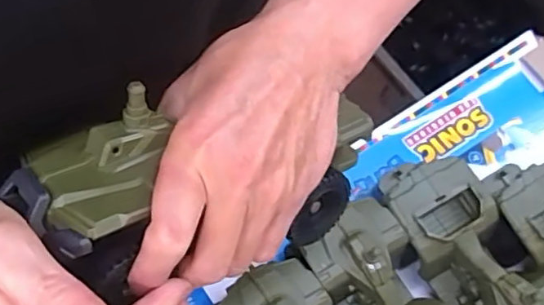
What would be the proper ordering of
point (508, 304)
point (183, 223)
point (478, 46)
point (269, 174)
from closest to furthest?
point (183, 223), point (269, 174), point (508, 304), point (478, 46)

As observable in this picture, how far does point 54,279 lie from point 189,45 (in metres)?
0.116

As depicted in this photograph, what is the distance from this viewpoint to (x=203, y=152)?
22.3 cm

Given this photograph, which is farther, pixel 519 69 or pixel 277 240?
pixel 519 69

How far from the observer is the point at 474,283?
0.470 metres

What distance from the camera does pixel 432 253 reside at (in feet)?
1.514

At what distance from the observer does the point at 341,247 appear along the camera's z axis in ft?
1.463

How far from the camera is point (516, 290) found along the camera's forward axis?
43.4 cm

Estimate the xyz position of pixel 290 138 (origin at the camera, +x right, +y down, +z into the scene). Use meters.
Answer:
(0.007, -0.005, 0.245)

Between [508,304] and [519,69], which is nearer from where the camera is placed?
[508,304]

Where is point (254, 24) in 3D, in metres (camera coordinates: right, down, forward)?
(-0.008, -0.054, 0.254)

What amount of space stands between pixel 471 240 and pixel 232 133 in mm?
303

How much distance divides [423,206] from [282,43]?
10.46 inches

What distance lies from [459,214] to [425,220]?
31mm

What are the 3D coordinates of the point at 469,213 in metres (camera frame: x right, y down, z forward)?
(0.164, 0.053, 0.491)

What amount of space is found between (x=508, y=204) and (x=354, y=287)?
14.2 centimetres

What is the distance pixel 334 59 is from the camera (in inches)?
10.12

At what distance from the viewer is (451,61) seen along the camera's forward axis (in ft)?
4.078

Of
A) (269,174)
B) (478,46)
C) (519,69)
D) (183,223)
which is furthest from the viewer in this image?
(478,46)

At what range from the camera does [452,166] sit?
0.481 m

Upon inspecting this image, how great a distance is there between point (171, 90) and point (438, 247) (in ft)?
0.937

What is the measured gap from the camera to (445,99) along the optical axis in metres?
0.586
